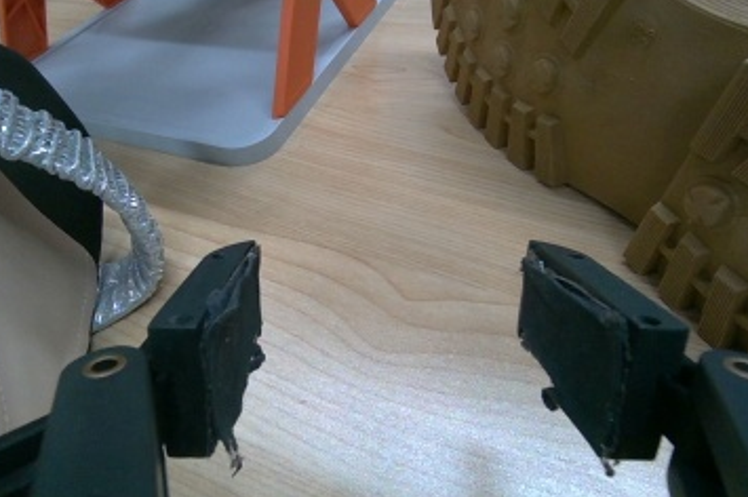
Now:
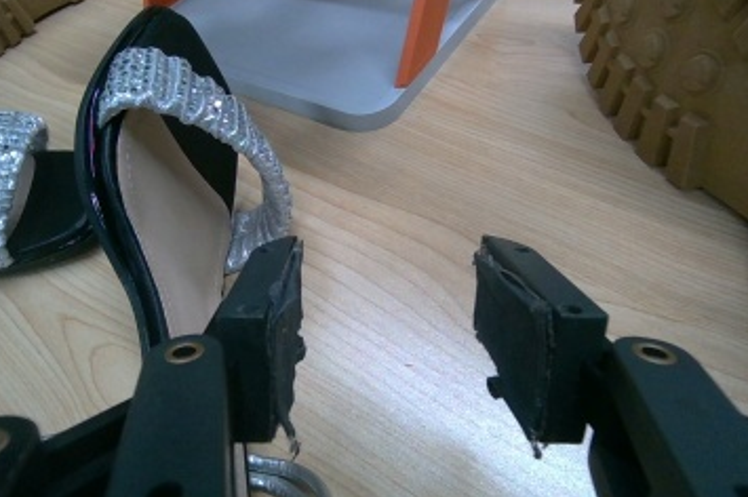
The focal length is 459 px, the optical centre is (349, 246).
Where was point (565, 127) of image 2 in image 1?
[441, 142]
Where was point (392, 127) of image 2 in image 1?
[274, 158]
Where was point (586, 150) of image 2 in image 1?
[462, 161]
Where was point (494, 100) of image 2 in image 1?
[372, 123]
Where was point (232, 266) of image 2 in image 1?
[102, 322]
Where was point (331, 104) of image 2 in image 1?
[208, 140]
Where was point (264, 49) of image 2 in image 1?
[137, 94]
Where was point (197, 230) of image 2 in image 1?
[47, 284]
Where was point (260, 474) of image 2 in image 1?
out of view
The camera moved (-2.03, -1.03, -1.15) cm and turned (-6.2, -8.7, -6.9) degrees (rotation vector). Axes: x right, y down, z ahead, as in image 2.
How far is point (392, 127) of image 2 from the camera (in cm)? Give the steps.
Same point in image 1: (274, 158)
Lens distortion: small
Corrected for the turn = (274, 158) rotated by (6.2, 8.7, 6.9) degrees = (357, 102)
Disparity in x = 357 - 392 = -35 px
Pixels from centre = 357 - 349 = 8 px
Depth = (focal length · move right - pixels from centre · move ahead) / disparity = (459 · (-2.03) - 8 · (-1.15)) / (-35) = (-931.77 - (-9.2)) / (-35) = -922.57 / (-35) = 26.4 cm
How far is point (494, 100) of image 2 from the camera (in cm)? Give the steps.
Same point in image 1: (372, 123)
Lens distortion: small
Corrected for the turn = (372, 123) rotated by (6.2, 8.7, 6.9) degrees = (464, 73)
Disparity in x = 464 - 494 = -30 px
Pixels from centre = 464 - 349 = 115 px
Depth = (focal length · move right - pixels from centre · move ahead) / disparity = (459 · (-2.03) - 115 · (-1.15)) / (-30) = (-931.77 - (-132.25)) / (-30) = -799.52 / (-30) = 26.7 cm
